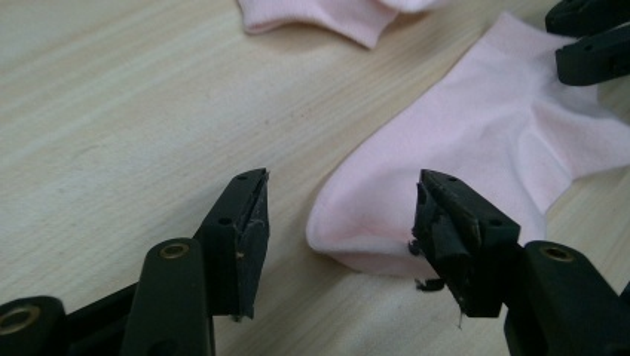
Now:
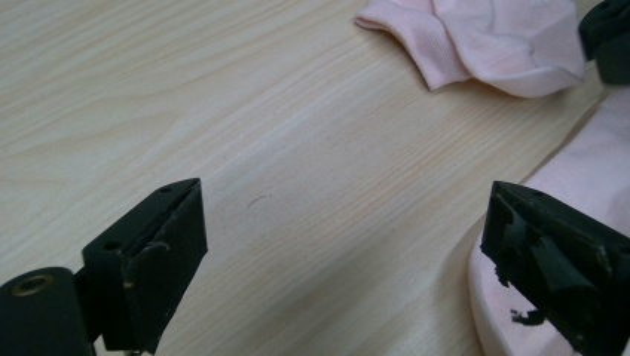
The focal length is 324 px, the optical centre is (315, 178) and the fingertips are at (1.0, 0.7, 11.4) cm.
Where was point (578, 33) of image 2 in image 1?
out of view
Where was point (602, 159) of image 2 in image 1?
[472, 92]
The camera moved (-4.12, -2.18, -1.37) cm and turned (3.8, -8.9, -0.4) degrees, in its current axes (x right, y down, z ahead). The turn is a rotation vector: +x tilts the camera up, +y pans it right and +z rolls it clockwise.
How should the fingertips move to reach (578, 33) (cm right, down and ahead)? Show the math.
Same point in image 1: out of view, so can't triangulate
Depth by eye: about 14.0 cm
Right of the camera: about 11.5 cm
Down from the camera: about -6.4 cm
Offset = (right, down, depth) - fingertips = (11.5, -6.4, 14.0) - (1.0, 0.7, 11.4) = (10.5, -7.1, 2.6) cm
Is that point where the fingertips would close? no
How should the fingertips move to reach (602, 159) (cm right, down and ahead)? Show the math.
Same point in image 1: (472, 92)
Lens distortion: small
With the camera's turn undone = (472, 92) rotated by (-3.8, 8.9, 0.4) degrees = (537, 109)
Parallax in x = 537 - 602 = -65 px
Pixels from centre = 537 - 315 = 222 px
Depth = (focal length * move right - pixels from centre * move ahead) / parallax = (324 * (-4.12) - 222 * (-1.37)) / (-65) = (-1334.88 - (-304.14)) / (-65) = -1030.74 / (-65) = 15.9 cm
Right of the camera: about 14.3 cm
Down from the camera: about -0.9 cm
Offset = (right, down, depth) - fingertips = (14.3, -0.9, 15.9) - (1.0, 0.7, 11.4) = (13.3, -1.6, 4.5) cm
Is that point where the fingertips would close? no
